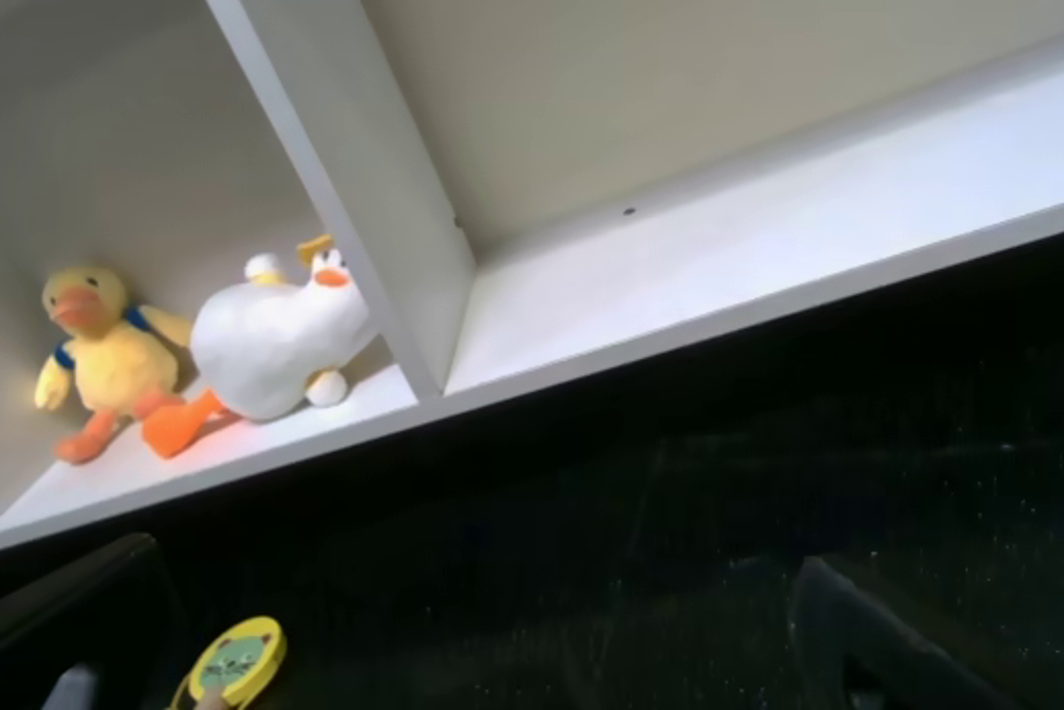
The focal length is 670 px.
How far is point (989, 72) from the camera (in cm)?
40.4
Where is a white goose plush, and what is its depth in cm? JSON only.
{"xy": [279, 331], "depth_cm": 35.3}
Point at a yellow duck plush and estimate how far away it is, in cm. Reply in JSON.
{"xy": [111, 358], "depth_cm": 45.6}
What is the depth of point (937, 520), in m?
0.272
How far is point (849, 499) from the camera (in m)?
0.298
